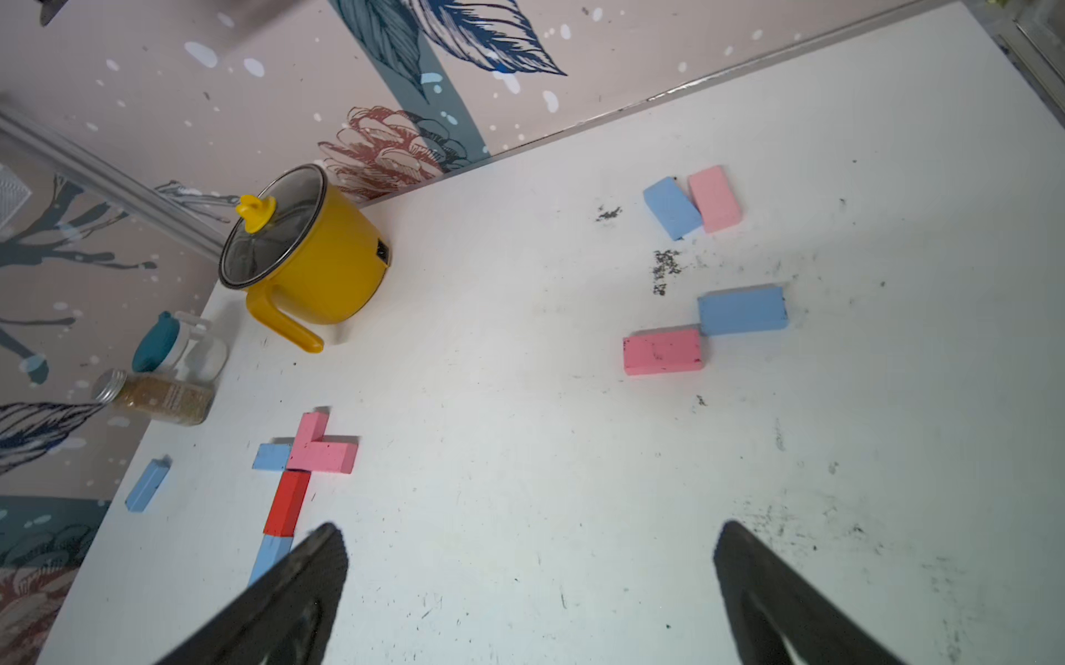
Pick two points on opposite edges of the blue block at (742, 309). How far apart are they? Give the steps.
True size: about 3.5 cm
Endpoints: (740, 287), (745, 333)
Size in the image = sqrt((745 - 740)^2 + (333 - 287)^2) = 46 px
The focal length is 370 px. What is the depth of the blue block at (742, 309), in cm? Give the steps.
Distance = focal length * true size / size in the image = 370 * 3.5 / 46 = 28.2 cm
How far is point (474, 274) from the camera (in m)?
0.455
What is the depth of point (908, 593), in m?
0.210
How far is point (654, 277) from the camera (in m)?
0.355
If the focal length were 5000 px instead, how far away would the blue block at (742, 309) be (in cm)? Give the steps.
Distance = focal length * true size / size in the image = 5000 * 3.5 / 46 = 380.4 cm
